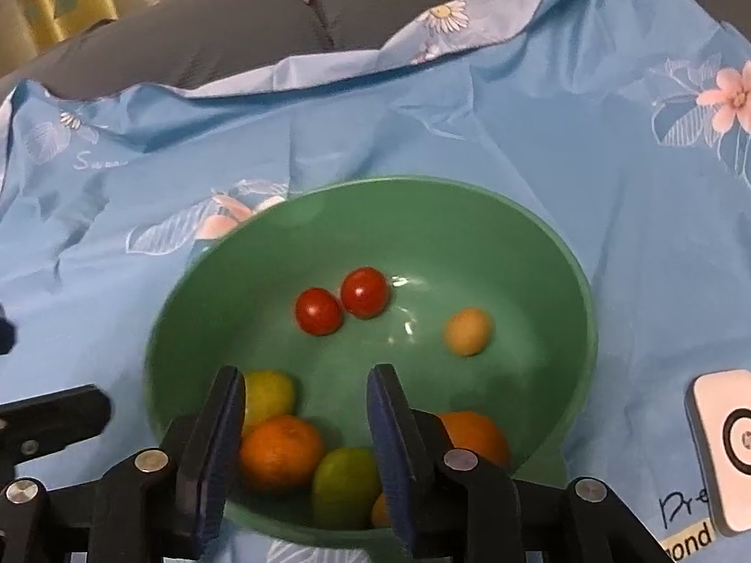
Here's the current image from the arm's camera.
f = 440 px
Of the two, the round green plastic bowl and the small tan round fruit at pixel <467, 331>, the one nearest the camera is the round green plastic bowl.
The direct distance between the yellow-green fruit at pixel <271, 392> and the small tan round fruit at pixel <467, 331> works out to 99 millimetres.
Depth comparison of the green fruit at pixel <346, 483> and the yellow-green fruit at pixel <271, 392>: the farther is the yellow-green fruit.
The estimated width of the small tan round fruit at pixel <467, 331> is 26 millimetres.
